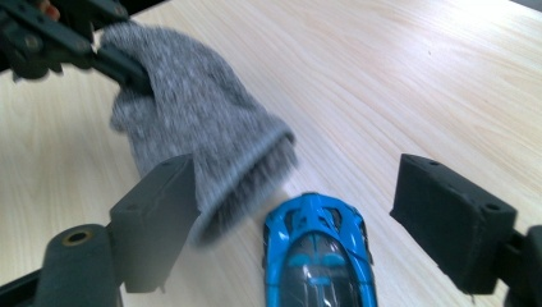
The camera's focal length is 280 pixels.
Estimate, in the real 3D scene, the distance from the point at (407,283) to the blue toy car @ (318,255). Report lengths in centimeters. Just the number.
6.2
i need the depth for the blue toy car @ (318,255)
Report lengths in centimeters. Just the number.
16.7
How far is the point at (442,160) from me, looking through this camera, in centimeters? Just the number.
21.7
Under 10 cm from the camera, the point at (318,262)?
no
How far from the camera would you say the point at (407,283) is, in centimeters? Just the number.
17.5
How much distance separates the camera from the point at (385,68), in centimeters? Just the number.
27.8
